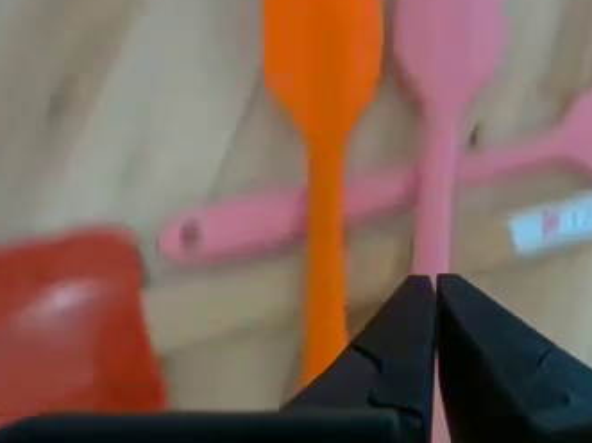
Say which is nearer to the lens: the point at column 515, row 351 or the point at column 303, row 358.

The point at column 515, row 351

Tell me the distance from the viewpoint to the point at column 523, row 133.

199 millimeters

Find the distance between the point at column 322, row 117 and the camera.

180 millimeters

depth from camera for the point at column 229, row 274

181 millimeters

